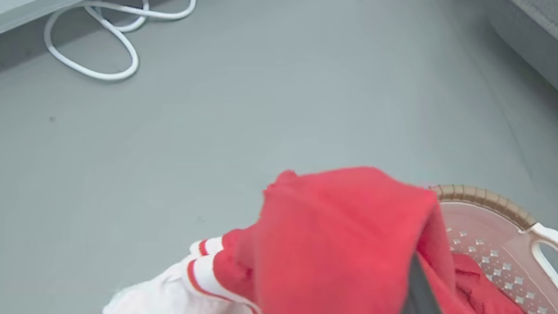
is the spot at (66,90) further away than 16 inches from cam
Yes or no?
Yes.
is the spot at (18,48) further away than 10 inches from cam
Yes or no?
Yes.
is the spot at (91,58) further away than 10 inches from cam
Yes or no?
Yes.
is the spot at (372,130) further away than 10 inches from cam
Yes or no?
Yes.
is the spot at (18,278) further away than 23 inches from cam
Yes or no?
No.
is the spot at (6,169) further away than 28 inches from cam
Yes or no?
No.
